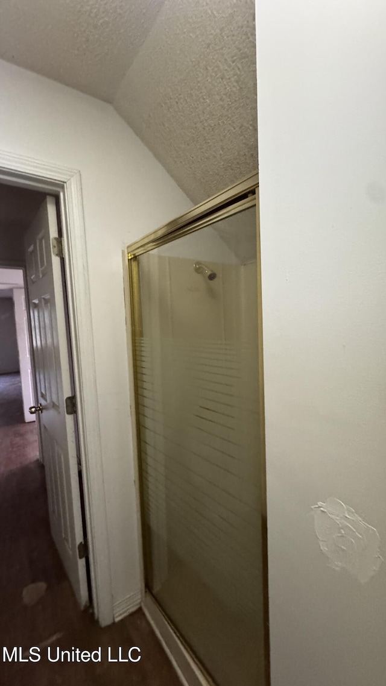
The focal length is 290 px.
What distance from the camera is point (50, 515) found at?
2.00 metres

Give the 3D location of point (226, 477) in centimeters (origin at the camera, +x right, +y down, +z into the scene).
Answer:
(11, 46, 100)

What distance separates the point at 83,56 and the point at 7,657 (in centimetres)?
248

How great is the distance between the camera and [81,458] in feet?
4.57

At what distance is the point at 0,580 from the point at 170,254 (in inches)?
82.3

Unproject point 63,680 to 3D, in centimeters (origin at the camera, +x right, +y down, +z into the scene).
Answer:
(-53, 138, 119)

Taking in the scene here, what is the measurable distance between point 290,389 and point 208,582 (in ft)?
3.28

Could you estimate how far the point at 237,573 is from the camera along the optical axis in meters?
0.98

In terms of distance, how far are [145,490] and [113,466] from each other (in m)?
0.21

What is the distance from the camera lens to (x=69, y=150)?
1229 mm

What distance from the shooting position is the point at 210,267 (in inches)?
43.6

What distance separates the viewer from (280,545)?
2.12ft

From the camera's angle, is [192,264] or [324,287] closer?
[324,287]

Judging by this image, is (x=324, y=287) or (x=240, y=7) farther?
(x=240, y=7)

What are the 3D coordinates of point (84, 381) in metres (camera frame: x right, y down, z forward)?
(-0.48, 0.17, 1.30)

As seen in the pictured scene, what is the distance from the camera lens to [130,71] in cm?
114

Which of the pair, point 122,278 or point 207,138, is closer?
point 207,138

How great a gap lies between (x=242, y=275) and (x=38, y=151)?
97 cm

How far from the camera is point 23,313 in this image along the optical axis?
15.2 ft

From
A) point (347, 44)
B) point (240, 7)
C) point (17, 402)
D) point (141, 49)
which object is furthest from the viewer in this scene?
point (17, 402)

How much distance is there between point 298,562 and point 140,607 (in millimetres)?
1369

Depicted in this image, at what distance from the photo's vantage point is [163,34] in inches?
38.1

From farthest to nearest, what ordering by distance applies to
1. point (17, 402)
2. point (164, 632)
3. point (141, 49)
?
point (17, 402), point (164, 632), point (141, 49)
